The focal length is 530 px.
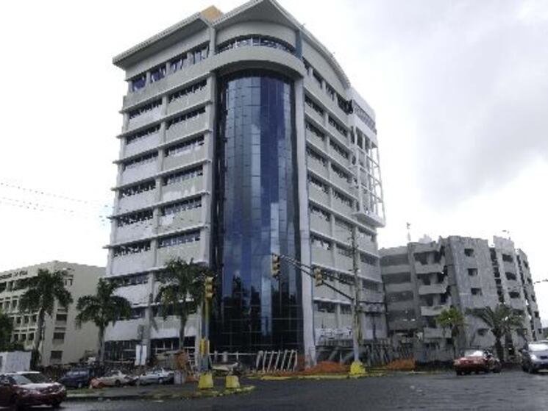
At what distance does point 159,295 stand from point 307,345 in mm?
18011

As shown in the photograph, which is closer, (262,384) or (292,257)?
(262,384)

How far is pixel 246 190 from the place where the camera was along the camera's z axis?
61.8 metres

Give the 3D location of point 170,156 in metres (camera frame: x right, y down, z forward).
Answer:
(-13.78, -6.45, 69.83)

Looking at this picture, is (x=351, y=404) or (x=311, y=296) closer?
(x=351, y=404)

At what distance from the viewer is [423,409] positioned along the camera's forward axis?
478 inches

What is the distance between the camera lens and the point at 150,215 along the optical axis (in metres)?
69.4

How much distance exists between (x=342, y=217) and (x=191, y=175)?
2332cm

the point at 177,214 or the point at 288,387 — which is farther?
the point at 177,214

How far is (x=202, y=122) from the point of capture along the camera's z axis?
6726 cm

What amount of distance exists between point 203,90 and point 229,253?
22.6m

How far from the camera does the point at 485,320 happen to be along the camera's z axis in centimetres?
6697

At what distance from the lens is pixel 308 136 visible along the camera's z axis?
234 ft

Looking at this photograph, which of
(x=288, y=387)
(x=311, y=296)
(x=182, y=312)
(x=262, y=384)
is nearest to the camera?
(x=288, y=387)

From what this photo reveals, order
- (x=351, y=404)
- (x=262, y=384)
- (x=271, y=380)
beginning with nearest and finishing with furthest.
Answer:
(x=351, y=404) < (x=262, y=384) < (x=271, y=380)

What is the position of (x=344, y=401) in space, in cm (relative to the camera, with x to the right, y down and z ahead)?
(212, 588, 1581)

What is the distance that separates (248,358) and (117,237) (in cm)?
2730

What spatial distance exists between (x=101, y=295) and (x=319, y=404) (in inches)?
1861

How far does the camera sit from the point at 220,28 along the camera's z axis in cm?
6976

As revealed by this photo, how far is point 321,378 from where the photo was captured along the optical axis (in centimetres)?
3590

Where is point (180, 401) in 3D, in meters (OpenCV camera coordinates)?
(-3.52, 7.41, 19.83)

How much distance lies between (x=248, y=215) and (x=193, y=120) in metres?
16.2

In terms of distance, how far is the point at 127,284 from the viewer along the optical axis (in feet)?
224
